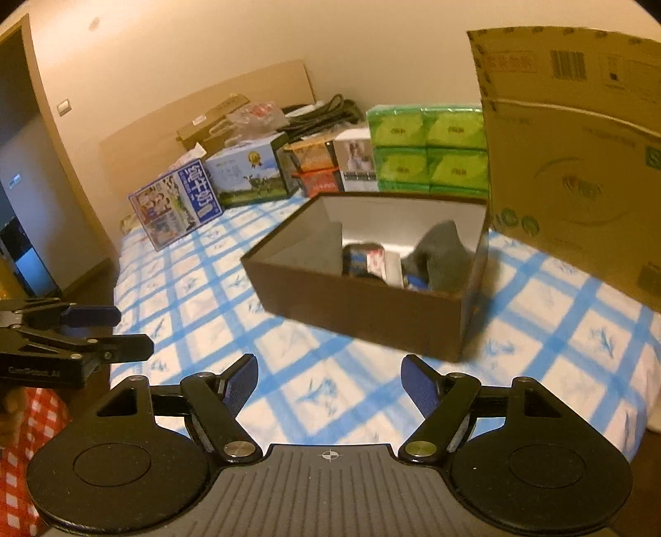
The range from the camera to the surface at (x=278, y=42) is 57.9 in.
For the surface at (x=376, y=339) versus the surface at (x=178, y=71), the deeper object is the surface at (x=178, y=71).
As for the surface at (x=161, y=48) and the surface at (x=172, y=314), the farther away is the surface at (x=161, y=48).
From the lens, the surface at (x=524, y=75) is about 12.3 in away.
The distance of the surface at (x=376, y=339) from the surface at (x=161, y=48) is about 74.9 in.
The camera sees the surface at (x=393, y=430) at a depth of 12.7 in.
